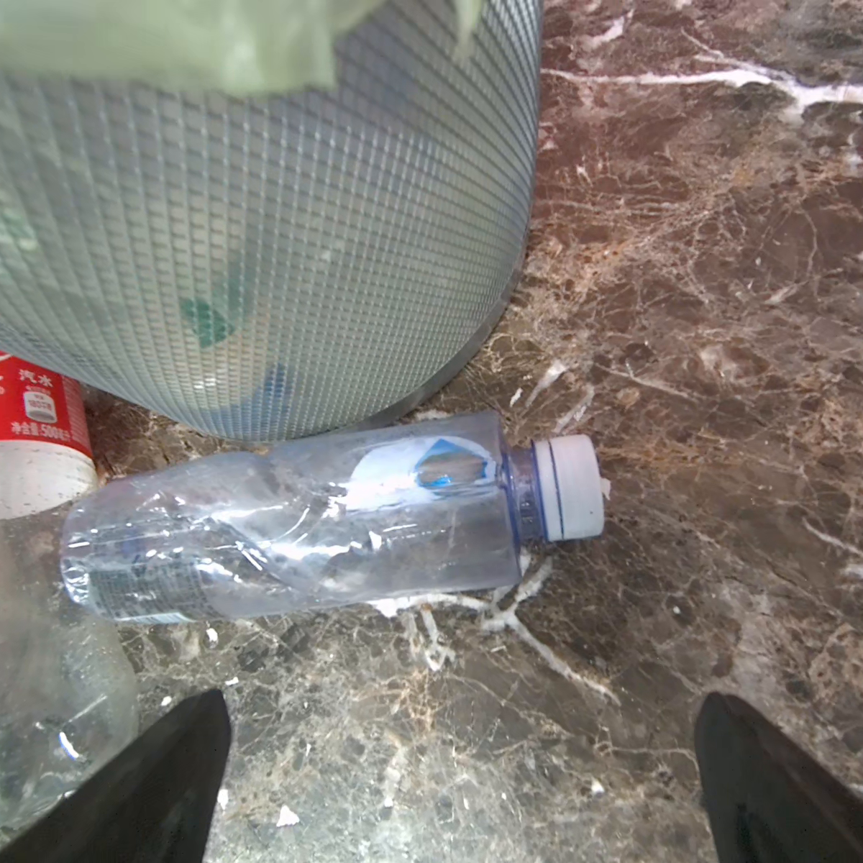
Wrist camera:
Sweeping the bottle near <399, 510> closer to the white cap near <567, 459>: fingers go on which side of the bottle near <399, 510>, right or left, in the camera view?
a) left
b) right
a
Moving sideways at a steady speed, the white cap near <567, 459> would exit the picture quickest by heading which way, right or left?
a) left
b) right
b
